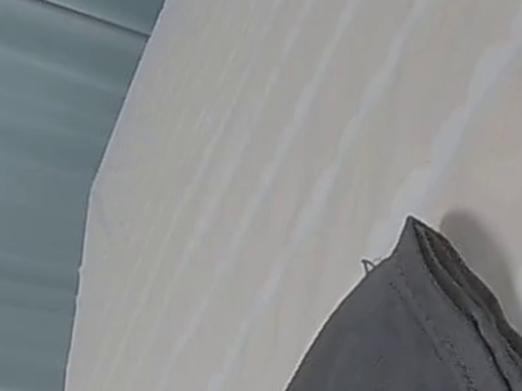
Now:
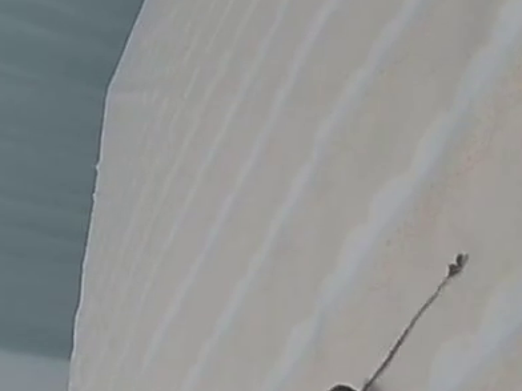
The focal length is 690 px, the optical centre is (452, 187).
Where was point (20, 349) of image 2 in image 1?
[25, 390]
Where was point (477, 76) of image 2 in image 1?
out of view
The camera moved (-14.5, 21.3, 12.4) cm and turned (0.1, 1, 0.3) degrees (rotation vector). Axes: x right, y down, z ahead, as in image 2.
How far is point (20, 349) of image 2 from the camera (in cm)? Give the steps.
Same point in image 1: (25, 390)
Lens distortion: too large to triangulate
Depth ≈ 216.7 cm
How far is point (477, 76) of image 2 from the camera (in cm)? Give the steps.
Same point in image 1: out of view, so can't triangulate
Depth ≈ 23.5 cm
